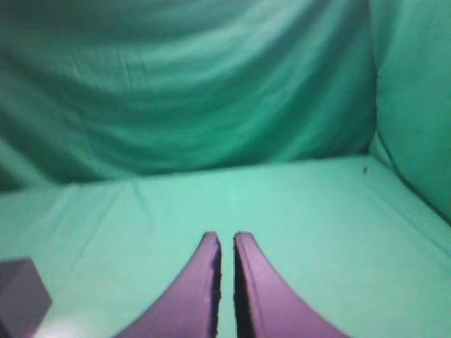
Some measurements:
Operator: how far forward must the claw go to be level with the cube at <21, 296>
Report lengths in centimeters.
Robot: about 20.1cm
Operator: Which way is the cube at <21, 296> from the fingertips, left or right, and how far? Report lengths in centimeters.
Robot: left 22.7cm
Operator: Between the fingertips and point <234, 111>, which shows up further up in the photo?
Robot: point <234, 111>
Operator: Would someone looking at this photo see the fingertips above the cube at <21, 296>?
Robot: yes
